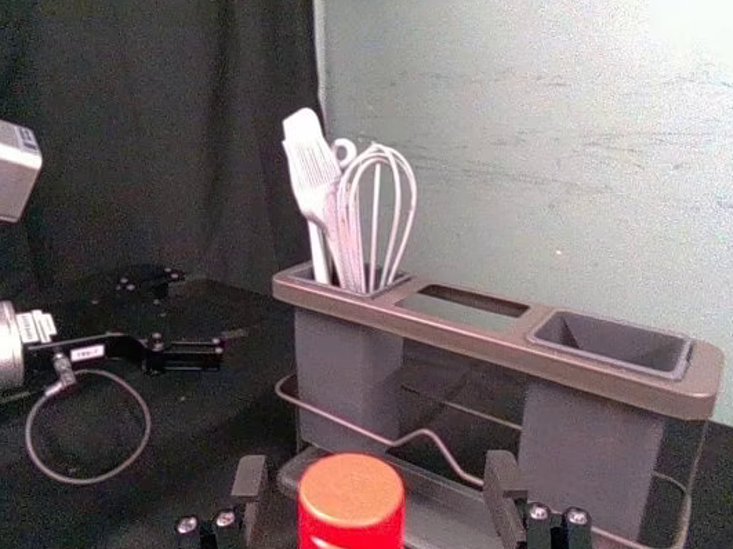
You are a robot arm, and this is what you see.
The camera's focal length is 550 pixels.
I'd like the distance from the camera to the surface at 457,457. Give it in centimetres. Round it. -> 43 centimetres
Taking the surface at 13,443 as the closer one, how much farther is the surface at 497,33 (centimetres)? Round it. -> 35 centimetres
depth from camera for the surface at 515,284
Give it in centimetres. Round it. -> 87 centimetres
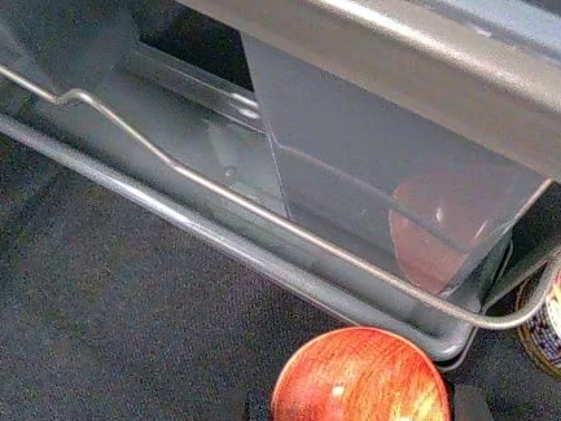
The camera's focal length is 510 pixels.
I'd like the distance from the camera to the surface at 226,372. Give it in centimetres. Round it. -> 20 centimetres
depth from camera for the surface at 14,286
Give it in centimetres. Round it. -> 22 centimetres
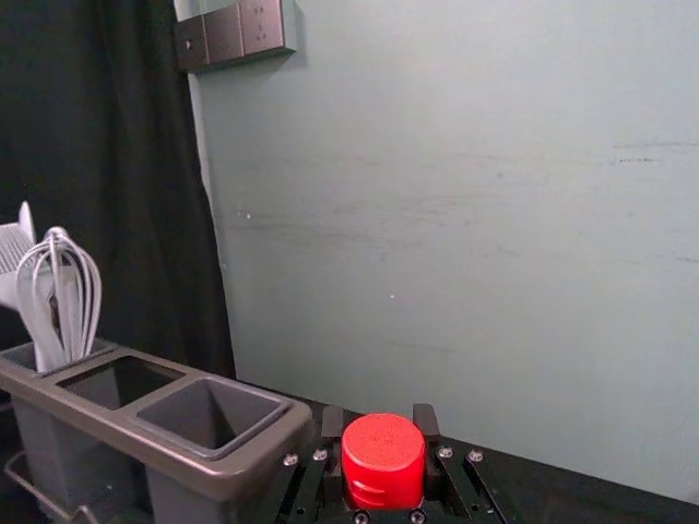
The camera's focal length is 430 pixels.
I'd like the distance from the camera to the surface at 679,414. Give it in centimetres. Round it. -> 60 centimetres
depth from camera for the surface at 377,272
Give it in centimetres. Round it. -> 78 centimetres
